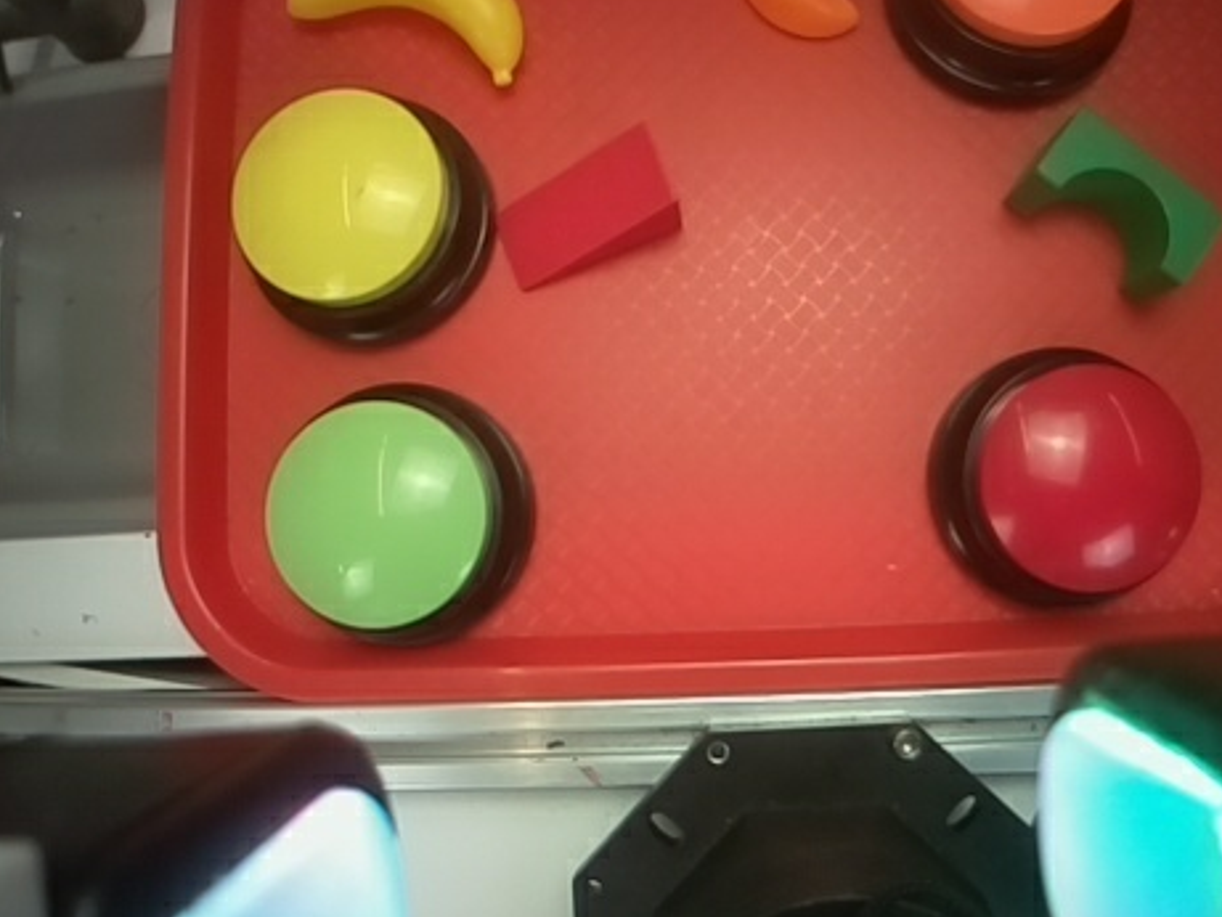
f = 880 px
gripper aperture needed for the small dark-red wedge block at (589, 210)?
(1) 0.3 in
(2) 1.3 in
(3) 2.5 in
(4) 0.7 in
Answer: 2
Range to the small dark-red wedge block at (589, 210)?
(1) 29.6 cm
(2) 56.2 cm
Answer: 1
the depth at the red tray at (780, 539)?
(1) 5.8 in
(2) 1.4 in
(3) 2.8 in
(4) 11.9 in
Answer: 4
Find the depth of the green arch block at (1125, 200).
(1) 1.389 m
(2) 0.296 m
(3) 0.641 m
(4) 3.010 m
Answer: 2
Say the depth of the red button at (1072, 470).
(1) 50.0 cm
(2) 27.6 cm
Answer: 2
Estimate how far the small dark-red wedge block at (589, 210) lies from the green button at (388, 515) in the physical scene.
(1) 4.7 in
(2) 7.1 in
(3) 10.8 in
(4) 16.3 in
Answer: 1
